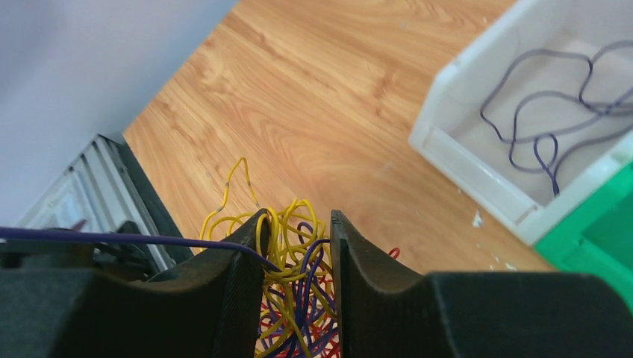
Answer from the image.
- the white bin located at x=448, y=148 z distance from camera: 249 mm
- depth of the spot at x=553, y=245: 202 mm
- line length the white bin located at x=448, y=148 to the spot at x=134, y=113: 533 mm
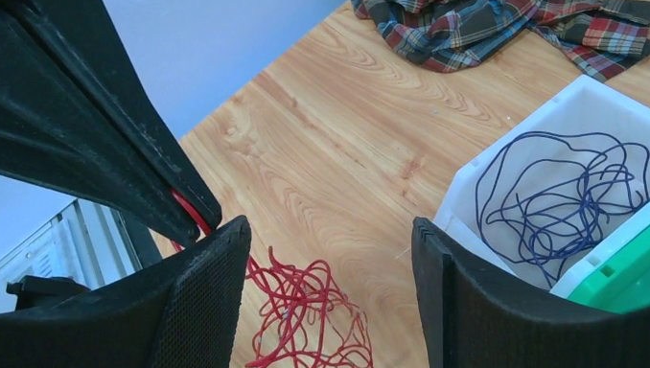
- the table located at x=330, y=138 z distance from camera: 518 mm
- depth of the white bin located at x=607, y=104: 317 mm
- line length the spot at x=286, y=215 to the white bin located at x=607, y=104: 334 mm
